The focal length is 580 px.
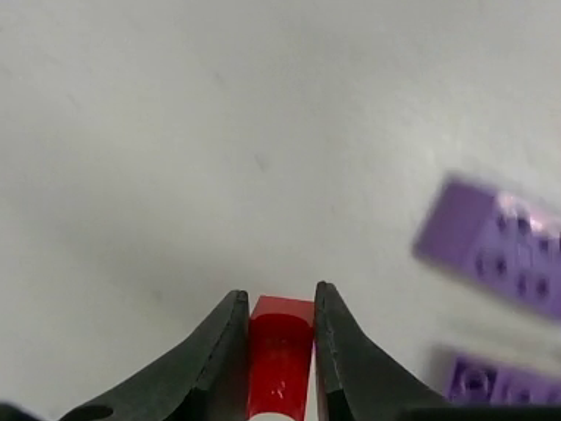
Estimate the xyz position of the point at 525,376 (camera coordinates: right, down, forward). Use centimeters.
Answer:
(8.5, 5.8, 19.7)

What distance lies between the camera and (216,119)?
0.721 ft

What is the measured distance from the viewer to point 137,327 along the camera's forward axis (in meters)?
0.221

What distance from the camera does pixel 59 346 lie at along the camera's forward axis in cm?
22.3

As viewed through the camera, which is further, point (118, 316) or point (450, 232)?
point (118, 316)

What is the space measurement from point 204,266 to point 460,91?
115 millimetres

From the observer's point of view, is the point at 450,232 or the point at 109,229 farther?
the point at 109,229

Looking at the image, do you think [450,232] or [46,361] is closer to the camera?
[450,232]

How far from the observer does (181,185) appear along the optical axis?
22.0 centimetres

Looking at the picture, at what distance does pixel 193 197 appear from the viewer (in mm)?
220

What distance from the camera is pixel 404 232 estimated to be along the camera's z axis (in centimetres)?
21.4

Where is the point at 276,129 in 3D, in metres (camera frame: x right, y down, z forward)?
(-0.001, -0.030, 0.218)

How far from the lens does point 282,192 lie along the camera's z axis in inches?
8.57

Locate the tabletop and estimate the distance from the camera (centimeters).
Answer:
(52,88), 22.4 centimeters

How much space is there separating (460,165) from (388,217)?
0.109 feet

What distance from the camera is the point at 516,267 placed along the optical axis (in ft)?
0.630

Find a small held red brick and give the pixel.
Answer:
(279, 367)

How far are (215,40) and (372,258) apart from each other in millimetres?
101

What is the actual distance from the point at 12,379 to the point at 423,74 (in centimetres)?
19.4
